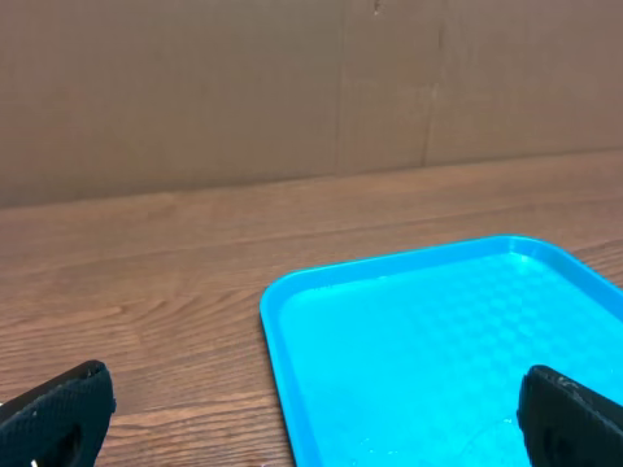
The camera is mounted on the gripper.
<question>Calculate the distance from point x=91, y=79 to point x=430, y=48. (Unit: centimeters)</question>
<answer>43.9 centimeters</answer>
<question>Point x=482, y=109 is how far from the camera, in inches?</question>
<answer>25.0 inches</answer>
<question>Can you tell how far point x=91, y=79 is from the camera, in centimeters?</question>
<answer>51.5 centimeters</answer>
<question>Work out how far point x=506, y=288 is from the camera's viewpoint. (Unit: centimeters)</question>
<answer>38.5 centimeters</answer>
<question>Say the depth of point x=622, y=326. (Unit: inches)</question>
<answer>13.3 inches</answer>
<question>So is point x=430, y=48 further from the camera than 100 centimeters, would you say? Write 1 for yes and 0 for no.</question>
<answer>0</answer>
